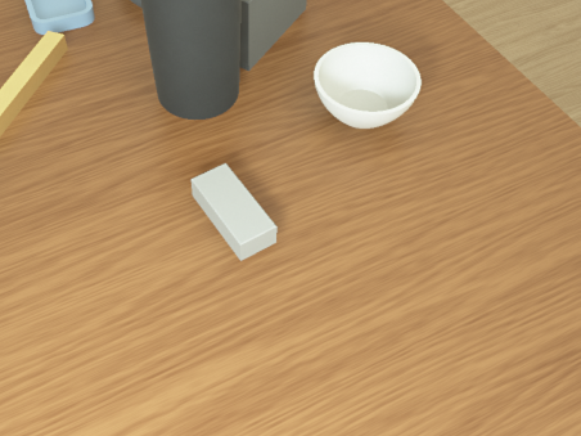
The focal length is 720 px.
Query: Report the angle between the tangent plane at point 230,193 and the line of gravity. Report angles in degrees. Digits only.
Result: 90
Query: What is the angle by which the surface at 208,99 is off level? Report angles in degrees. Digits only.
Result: 88
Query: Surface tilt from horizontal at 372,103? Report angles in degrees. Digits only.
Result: 0
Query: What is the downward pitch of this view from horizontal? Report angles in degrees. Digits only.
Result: 53
